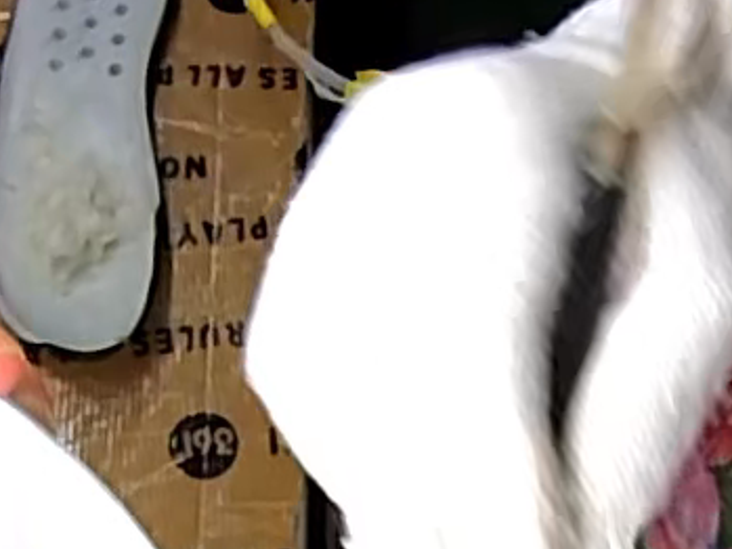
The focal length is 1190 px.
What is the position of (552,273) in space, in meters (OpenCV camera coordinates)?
(0.031, 0.000, 0.215)

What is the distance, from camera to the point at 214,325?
608 millimetres

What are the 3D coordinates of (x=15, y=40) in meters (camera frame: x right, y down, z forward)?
(-0.185, -0.125, 0.607)

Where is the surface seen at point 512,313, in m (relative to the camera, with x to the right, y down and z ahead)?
(0.024, 0.006, 0.209)

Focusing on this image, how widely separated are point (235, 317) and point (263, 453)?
7.0cm

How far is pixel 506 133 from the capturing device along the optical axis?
21.8cm

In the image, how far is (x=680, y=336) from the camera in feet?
0.76

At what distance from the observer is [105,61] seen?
61.4 centimetres

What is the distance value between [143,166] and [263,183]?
71 mm

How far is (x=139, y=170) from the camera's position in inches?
23.24

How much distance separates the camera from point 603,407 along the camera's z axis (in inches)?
8.86

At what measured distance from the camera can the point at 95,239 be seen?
57.2cm

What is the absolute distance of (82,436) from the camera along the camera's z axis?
580 mm

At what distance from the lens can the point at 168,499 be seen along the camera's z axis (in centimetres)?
57.9
